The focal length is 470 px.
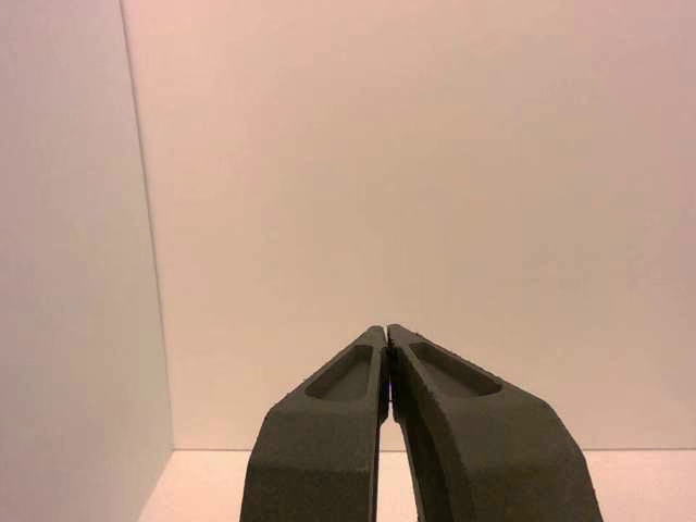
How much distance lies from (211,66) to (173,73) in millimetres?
43

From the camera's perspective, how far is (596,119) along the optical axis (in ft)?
1.742

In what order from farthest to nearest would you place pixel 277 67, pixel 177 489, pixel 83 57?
pixel 177 489 → pixel 277 67 → pixel 83 57

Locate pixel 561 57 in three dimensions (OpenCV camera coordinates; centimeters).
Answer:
(23.4, -22.3, 51.0)

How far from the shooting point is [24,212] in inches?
14.98

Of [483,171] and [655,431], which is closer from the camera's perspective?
[483,171]

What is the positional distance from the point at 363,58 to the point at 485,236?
249 mm

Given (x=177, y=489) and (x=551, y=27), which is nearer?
(x=551, y=27)

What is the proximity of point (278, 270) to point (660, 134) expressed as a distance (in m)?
0.474

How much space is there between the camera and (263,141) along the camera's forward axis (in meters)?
0.532

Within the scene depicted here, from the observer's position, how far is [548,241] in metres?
0.571

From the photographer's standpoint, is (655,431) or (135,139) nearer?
(135,139)

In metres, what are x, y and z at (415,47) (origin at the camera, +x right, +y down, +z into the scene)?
(0.073, -0.228, 0.502)

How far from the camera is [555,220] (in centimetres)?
56.4

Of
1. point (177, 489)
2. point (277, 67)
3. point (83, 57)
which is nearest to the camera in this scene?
point (83, 57)

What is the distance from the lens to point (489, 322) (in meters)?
0.600

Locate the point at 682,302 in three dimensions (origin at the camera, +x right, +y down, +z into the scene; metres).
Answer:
(0.431, 0.054, 0.595)

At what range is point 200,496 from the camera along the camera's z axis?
57.5 centimetres

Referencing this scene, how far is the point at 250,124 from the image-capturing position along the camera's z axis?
1.731ft

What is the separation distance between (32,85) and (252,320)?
13.15 inches

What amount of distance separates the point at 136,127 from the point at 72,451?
1.122ft

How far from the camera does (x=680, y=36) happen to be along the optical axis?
49.5 centimetres

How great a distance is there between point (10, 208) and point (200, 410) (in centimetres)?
37.2
